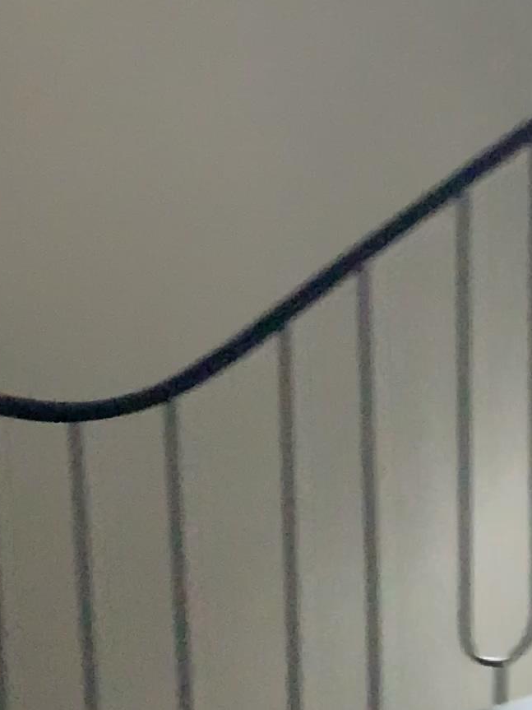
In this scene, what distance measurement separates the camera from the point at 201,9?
2.11 metres

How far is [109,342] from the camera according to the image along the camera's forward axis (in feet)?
7.24

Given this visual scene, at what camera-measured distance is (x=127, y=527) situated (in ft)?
7.57

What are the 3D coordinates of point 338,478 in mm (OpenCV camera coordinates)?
(128, 221, 2425)

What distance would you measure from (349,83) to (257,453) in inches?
26.3

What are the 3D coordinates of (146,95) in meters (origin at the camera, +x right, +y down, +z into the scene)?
(-0.19, -0.42, 2.11)

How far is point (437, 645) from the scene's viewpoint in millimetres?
2603

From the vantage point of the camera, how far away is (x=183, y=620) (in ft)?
7.83

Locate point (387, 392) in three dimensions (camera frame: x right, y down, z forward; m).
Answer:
(0.22, 0.07, 2.42)

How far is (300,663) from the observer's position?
8.18 feet

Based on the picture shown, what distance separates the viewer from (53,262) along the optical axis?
2.13 m

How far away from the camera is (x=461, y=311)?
7.95 feet

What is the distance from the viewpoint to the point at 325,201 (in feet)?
7.48
